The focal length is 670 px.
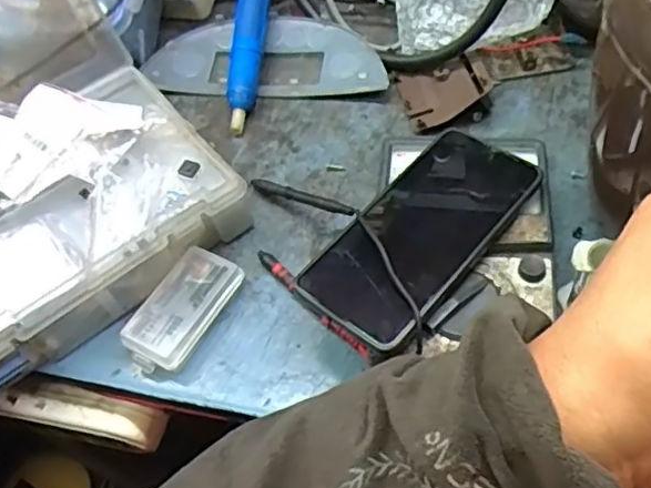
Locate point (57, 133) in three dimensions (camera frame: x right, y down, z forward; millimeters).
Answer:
(-186, -77, 479)

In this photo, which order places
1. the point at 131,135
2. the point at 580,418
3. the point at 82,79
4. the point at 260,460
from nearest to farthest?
the point at 580,418, the point at 260,460, the point at 131,135, the point at 82,79

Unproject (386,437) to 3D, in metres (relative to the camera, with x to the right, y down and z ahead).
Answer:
(0.021, 0.066, 0.233)

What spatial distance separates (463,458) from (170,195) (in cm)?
31.3

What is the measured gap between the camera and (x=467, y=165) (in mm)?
429

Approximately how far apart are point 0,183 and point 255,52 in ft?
0.76

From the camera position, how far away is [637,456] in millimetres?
206

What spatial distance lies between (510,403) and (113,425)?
343 mm

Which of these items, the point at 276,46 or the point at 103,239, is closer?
the point at 103,239

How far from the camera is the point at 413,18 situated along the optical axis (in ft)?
1.84

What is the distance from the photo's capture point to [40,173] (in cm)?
47.1

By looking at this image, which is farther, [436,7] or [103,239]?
[436,7]

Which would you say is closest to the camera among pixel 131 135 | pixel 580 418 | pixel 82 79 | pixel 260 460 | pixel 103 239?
pixel 580 418

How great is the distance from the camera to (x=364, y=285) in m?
0.39

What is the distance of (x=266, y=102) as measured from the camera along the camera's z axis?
578mm

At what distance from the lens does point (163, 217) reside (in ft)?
1.48

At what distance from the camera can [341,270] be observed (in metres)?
0.40

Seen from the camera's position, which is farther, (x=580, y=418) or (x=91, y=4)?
(x=91, y=4)

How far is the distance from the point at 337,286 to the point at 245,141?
210 millimetres

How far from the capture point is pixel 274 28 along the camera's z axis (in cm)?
60.2

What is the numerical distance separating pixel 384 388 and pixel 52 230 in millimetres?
311

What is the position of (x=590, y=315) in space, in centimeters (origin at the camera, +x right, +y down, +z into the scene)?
(8.5, 2.3, 21.1)

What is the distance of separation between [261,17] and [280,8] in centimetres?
4.5
